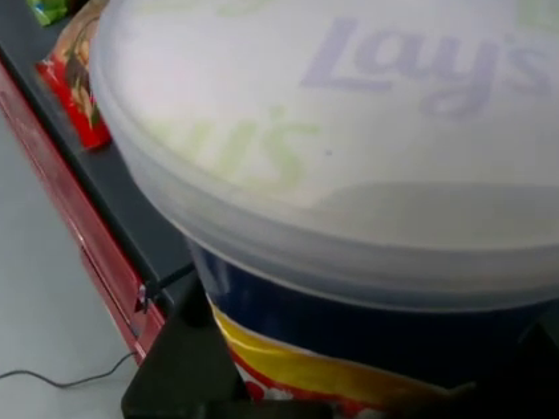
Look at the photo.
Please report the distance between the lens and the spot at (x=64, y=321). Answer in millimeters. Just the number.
1292

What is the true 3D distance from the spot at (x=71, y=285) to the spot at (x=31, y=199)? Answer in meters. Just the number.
0.417

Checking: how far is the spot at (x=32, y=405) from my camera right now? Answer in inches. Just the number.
45.5

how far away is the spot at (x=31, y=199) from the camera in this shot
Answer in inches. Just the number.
62.2

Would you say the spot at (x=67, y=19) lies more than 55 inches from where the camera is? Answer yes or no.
no

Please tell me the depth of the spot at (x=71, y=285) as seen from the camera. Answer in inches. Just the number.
53.6

